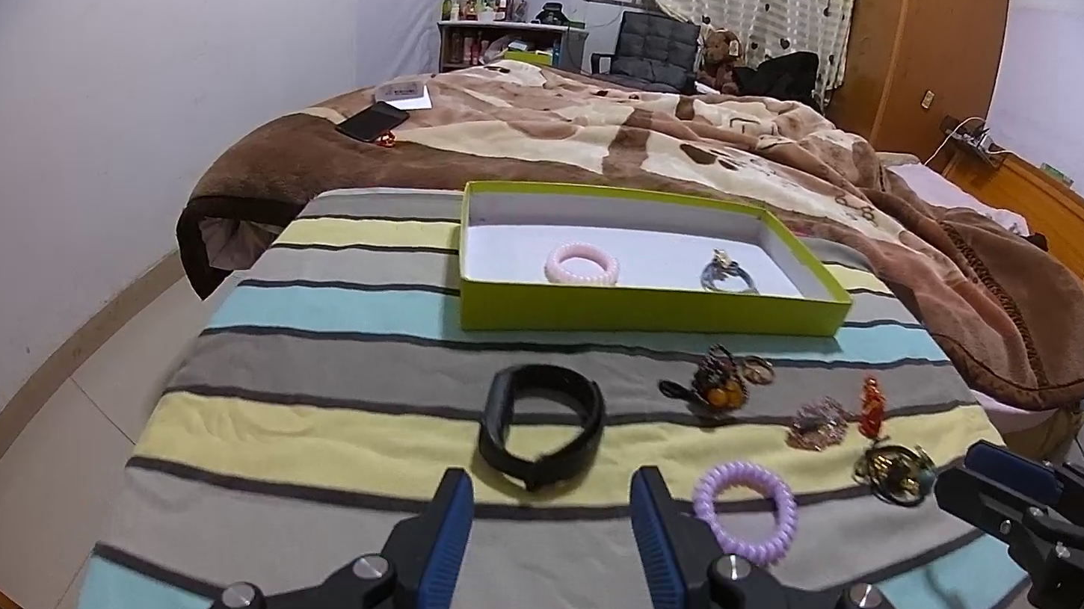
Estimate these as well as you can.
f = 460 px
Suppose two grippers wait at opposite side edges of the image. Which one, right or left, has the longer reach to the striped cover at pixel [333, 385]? Right.
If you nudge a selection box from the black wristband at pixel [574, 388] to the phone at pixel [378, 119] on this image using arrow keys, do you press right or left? Left.
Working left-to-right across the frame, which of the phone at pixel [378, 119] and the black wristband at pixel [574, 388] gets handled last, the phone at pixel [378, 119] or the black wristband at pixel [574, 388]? The black wristband.
